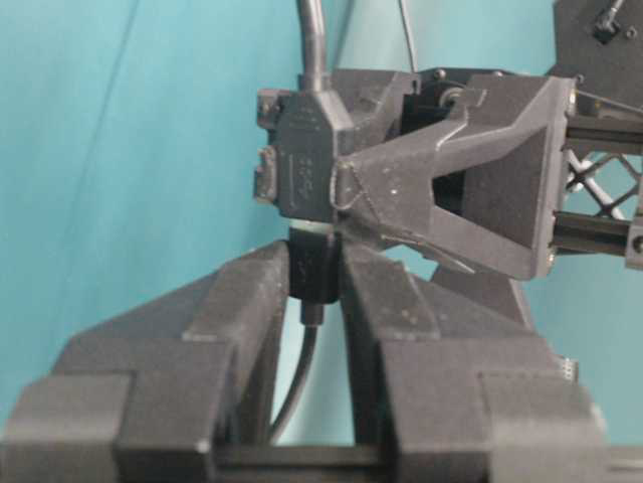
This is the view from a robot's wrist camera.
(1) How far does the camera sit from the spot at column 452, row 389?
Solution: roughly 7.3 cm
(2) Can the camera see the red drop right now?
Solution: no
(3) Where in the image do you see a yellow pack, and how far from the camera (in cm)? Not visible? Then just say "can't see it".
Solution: can't see it
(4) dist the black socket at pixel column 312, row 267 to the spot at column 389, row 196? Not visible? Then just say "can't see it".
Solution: roughly 3.0 cm
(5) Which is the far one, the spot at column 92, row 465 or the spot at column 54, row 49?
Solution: the spot at column 54, row 49
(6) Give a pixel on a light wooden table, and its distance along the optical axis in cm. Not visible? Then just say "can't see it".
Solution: can't see it
